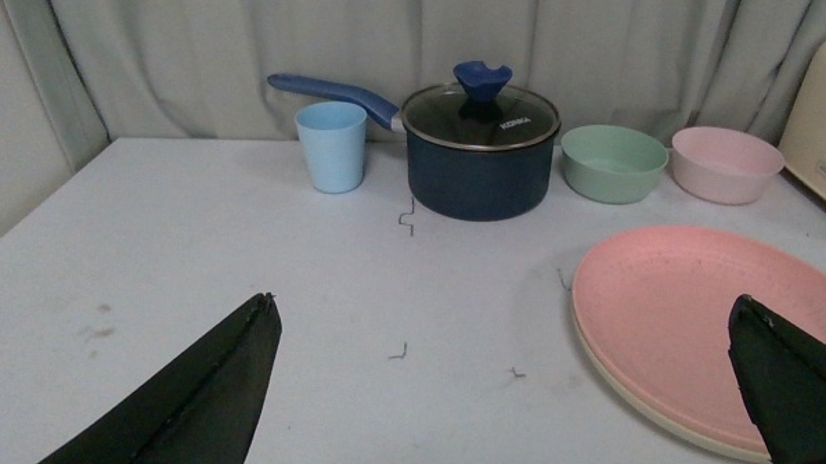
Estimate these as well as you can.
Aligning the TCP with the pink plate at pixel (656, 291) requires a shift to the right.
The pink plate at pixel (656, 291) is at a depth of 47.8 cm.
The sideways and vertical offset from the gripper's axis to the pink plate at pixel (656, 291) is 17.8 cm right and 25.2 cm down.
